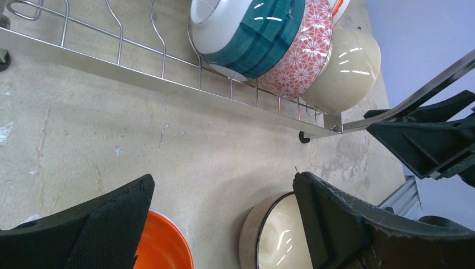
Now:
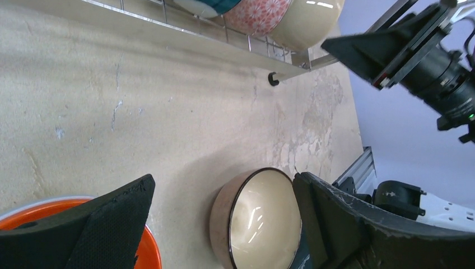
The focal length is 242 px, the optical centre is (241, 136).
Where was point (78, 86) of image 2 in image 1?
[135, 112]
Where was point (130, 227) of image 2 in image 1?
on the gripper
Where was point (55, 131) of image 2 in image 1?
[115, 149]
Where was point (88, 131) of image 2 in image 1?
[140, 150]
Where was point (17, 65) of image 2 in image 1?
[93, 96]
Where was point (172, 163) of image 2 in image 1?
[208, 181]
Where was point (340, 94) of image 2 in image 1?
hidden
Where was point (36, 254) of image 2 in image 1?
on the gripper
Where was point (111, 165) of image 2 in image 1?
[156, 180]
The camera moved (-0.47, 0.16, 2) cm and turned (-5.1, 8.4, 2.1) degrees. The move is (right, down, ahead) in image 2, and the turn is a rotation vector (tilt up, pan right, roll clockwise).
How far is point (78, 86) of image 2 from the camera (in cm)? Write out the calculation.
Same point in image 1: (135, 112)
Lens distortion: small
Without the rotation = (135, 112) rotated by (5.1, -8.4, -2.1) degrees = (86, 92)
Disparity in x = 86 - 78 = 8 px, too small to triangulate
Depth by eye ~ 20.4 cm
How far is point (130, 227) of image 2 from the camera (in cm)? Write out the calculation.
Same point in image 1: it moves with the camera, so can't triangulate
Depth by eye ~ 11.2 cm
